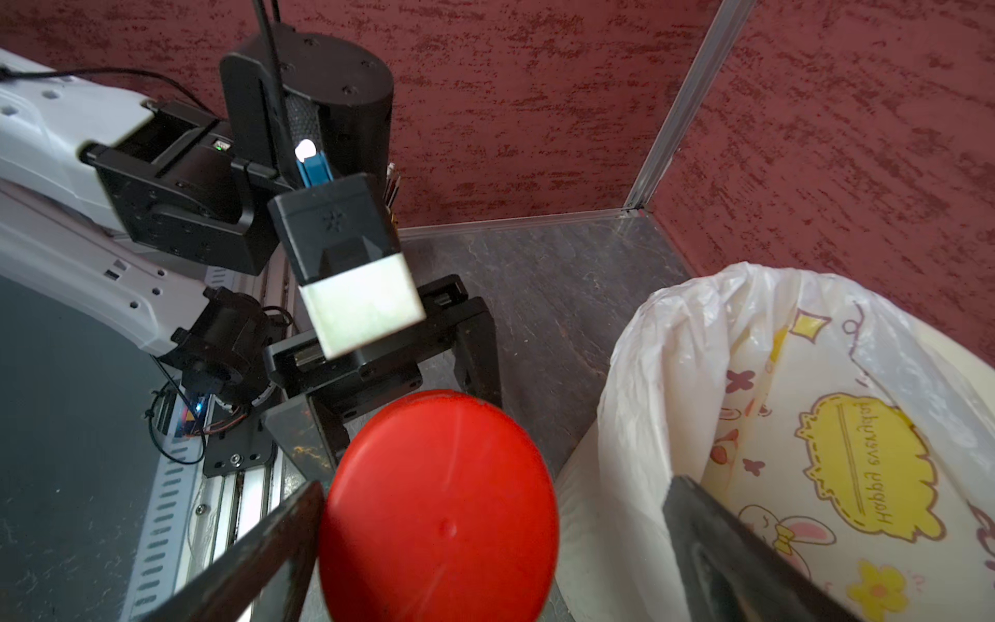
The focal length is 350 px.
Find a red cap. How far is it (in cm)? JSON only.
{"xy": [440, 525], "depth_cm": 8.7}
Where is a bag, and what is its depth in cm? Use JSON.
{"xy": [779, 390], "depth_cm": 26.7}
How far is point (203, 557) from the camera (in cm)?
35.2
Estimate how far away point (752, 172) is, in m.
0.572
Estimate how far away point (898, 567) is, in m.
0.245
